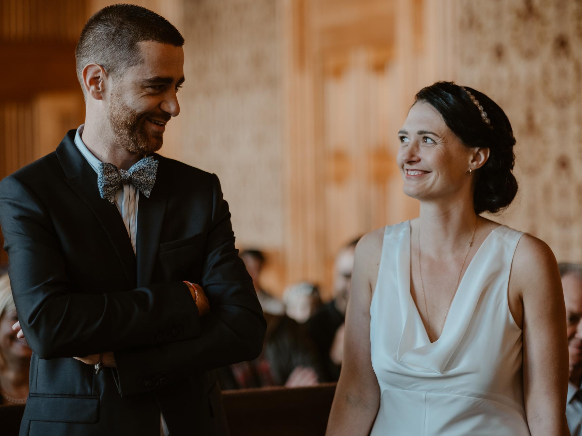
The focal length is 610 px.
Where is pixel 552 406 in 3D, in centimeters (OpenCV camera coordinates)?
(74, 53, 171)

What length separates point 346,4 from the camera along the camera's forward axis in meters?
7.41

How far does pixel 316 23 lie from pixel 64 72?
3.94 meters

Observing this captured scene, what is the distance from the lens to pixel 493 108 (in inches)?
74.6

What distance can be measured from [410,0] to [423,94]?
5.22m

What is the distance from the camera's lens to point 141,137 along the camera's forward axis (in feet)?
5.20

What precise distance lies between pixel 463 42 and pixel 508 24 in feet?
1.54

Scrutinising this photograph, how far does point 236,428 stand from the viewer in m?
2.27

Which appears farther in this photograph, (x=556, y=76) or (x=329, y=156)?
(x=329, y=156)

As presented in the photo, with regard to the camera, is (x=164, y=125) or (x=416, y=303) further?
(x=416, y=303)

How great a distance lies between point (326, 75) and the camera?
773 cm

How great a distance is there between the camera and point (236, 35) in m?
8.73

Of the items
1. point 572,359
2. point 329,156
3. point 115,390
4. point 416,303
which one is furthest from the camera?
point 329,156

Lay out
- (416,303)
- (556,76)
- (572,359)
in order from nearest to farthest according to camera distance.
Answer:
(416,303)
(572,359)
(556,76)

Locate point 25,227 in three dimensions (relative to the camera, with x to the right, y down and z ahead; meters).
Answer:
(-0.64, 0.02, 1.48)

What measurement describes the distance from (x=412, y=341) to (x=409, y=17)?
18.2 feet

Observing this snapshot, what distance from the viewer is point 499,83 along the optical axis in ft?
18.3

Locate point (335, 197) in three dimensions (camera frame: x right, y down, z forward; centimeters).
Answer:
(56, -26, 765)

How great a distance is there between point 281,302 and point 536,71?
3.08 m

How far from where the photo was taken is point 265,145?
27.5 feet

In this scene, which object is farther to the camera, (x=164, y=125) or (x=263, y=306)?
(x=263, y=306)

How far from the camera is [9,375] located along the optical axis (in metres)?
2.85

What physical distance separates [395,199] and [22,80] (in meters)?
5.80
